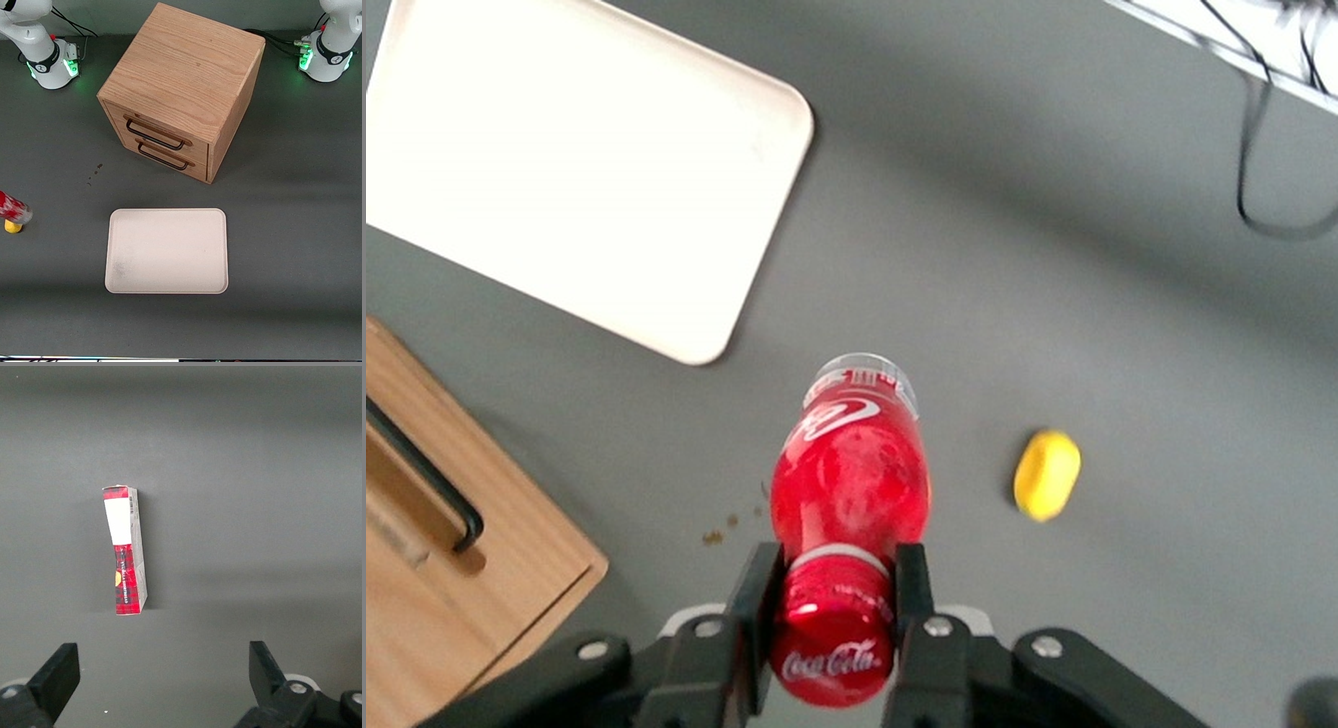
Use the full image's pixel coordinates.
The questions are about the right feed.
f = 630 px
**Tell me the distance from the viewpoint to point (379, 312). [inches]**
approximately 24.2 in

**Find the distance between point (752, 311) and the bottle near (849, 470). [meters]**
approximately 0.439 m

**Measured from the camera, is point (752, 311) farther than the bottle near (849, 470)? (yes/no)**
yes

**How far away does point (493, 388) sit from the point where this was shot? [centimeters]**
approximately 62.2 cm

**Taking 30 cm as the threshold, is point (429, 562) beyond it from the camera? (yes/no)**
yes

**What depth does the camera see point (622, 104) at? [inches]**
approximately 22.3 in

